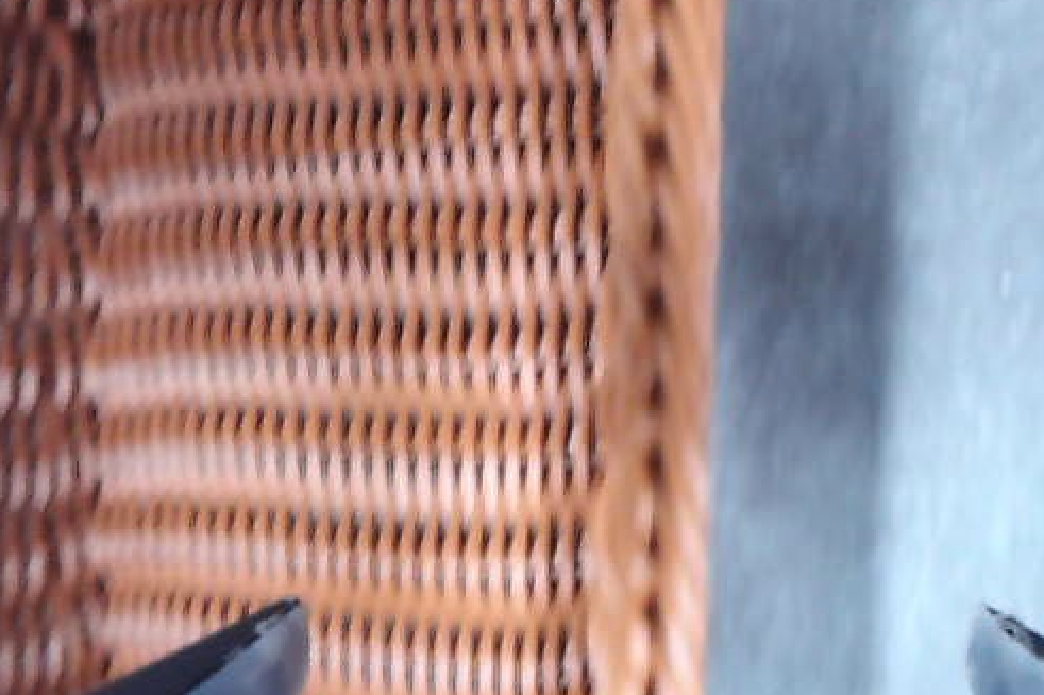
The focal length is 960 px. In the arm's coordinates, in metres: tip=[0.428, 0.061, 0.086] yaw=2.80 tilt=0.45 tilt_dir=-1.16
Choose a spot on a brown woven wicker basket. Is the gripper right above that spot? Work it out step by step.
Brown woven wicker basket: at (341, 215)
Where the gripper would land: (756, 555)
Gap right in the image ≈ -0.091 m
Gap up in the image ≈ 0.071 m
Image right, in the arm's axes = (cos(yaw), sin(yaw)) = (cos(2.80), sin(2.80)) = (-0.942, 0.335)
Image up, in the arm's axes = (-sin(yaw), cos(yaw)) = (-0.335, -0.942)
Move = gap right × image right + gap up × image up = -0.091 × (-0.942, 0.335) + 0.071 × (-0.335, -0.942) = (0.062, -0.097) m
Goal = tip + move = (0.428, 0.061) + (0.062, -0.097) = (0.490, -0.036) m
Distance to move = √(0.062² + (-0.097)²) = 0.115 m
Lined up (within 0.02 m)? 0.115 ≥ 0.02, so no
